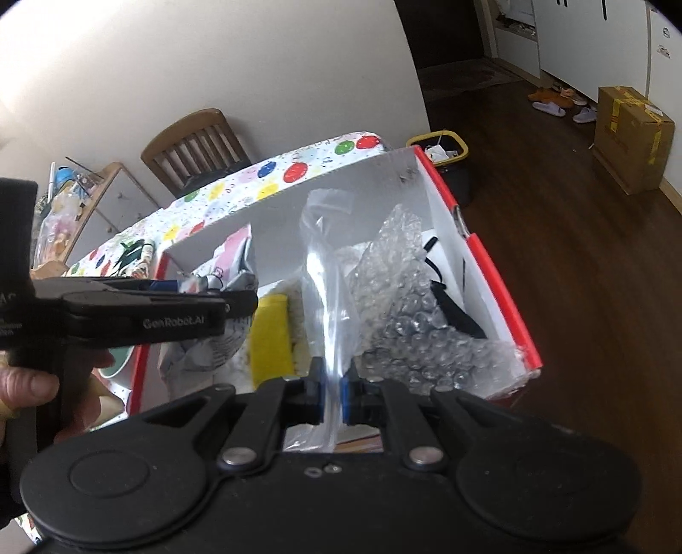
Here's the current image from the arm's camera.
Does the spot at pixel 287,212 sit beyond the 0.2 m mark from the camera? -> Yes
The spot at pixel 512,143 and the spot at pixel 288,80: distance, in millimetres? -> Best guess: 1202 mm.
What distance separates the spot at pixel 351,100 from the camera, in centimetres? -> Roughly 106.1 cm.
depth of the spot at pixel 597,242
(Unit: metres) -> Around 0.931 m.
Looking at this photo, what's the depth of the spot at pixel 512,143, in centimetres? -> 138.2 cm or so.
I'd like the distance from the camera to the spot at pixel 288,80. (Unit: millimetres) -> It's roughly 967 mm from the lens.
